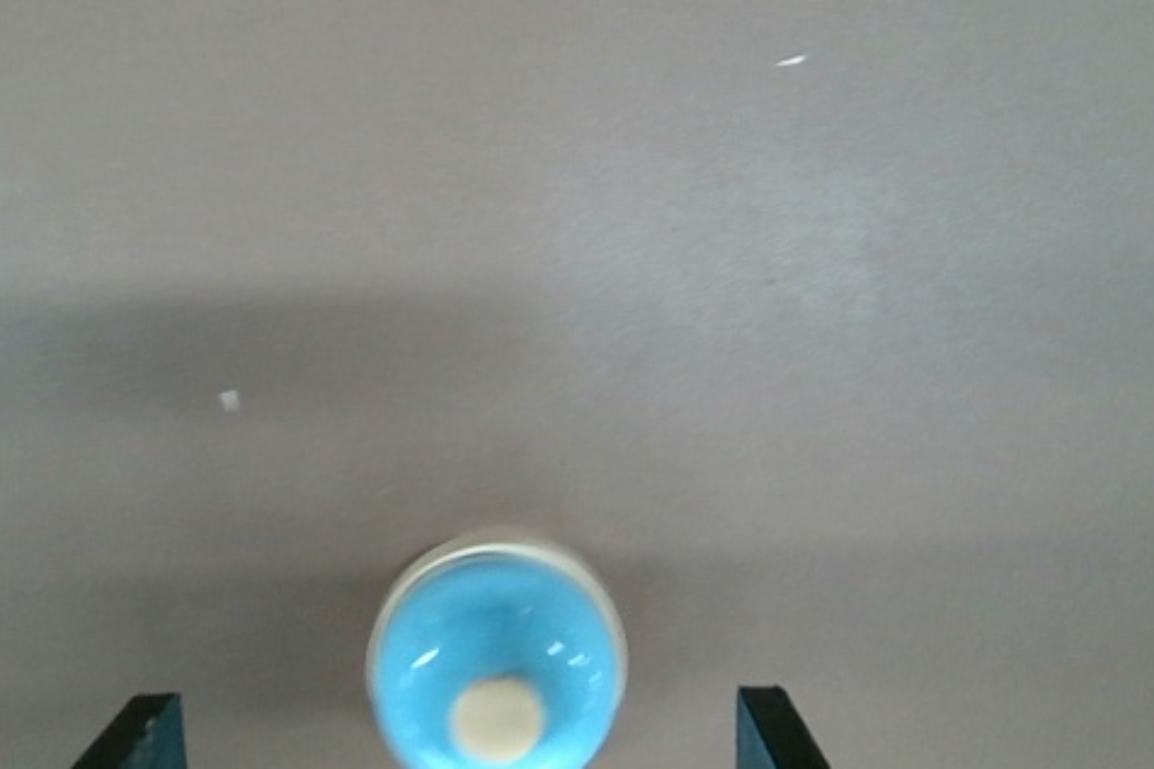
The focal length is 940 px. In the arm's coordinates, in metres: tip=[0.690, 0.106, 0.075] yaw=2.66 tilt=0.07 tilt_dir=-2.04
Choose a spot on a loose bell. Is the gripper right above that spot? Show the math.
Loose bell: at (498, 670)
Where the gripper would land: (472, 623)
Gap right in the image ≈ 0.006 m
Gap up in the image ≈ -0.009 m
Image right, in the arm's axes = (cos(yaw), sin(yaw)) = (cos(2.66), sin(2.66)) = (-0.886, 0.463)
Image up, in the arm's axes = (-sin(yaw), cos(yaw)) = (-0.463, -0.886)
Move = gap right · image right + gap up · image up = 0.006 · (-0.886, 0.463) + (-0.009) · (-0.463, -0.886) = (-0.001, 0.011) m
Target = tip + move = (0.690, 0.106) + (-0.001, 0.011) = (0.689, 0.117) m
Distance to move = √((-0.001)² + 0.011²) = 0.011 m
Lined up (within 0.02 m)? 0.011 < 0.02, so yes
